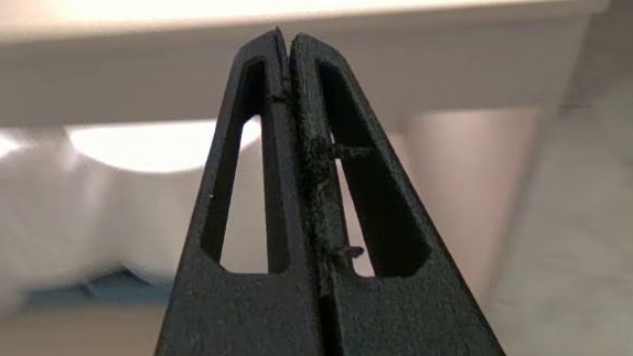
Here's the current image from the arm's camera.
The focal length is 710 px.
Distance between the surface at (62,50) and the surface at (109,185) please
Roughly is fine.
around 0.28 metres
Range to the surface at (585,257)? Roughly is fine.
around 1.43 metres
I'm trying to figure out if the surface at (62,50) or the surface at (560,173) is closer to the camera. Which?
the surface at (62,50)
What's the straight distance from the surface at (585,257) over to the surface at (604,40)? Roughly is fine.
around 0.62 metres
Of the surface at (550,25) and the surface at (88,224), which one is farther from the camera?
the surface at (88,224)
am i right that the surface at (604,40) is further from camera than the surface at (109,185)
yep
how far away is the surface at (560,173) from the surface at (550,25)
Roughly is fine.
around 1.12 metres
